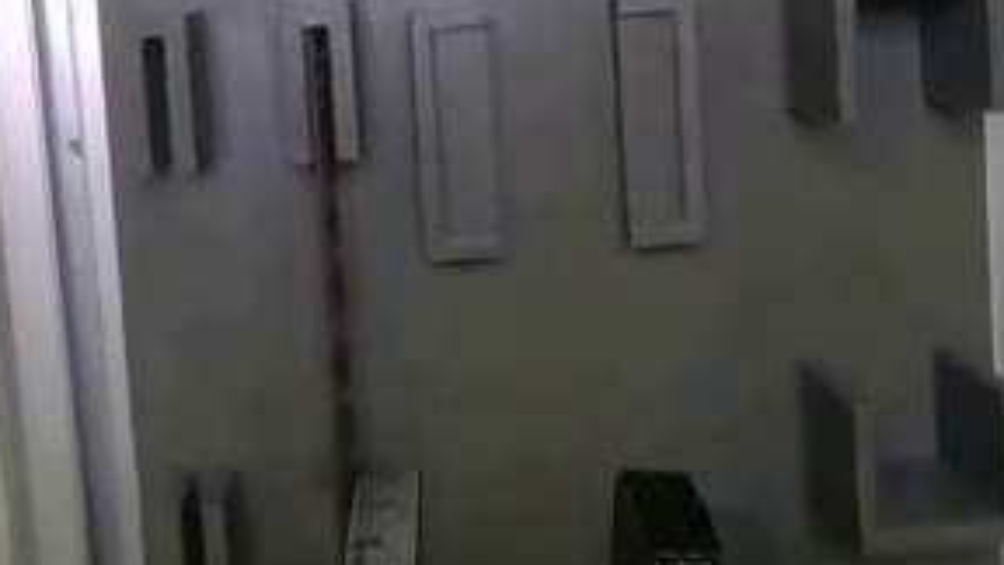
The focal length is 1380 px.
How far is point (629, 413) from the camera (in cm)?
32.9
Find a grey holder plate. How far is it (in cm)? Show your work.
Location: (664, 165)
Opposite edges: (134, 399), (983, 343)
Apparent size = √((983 − 134)² + (399 − 343)²) = 851 px
Physical size ≈ 20.3 cm
Depth = focal length × physical size / apparent size = 1380 × 20.3 / 851 = 32.9 cm
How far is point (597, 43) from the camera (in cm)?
32.2
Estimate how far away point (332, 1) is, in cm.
30.1
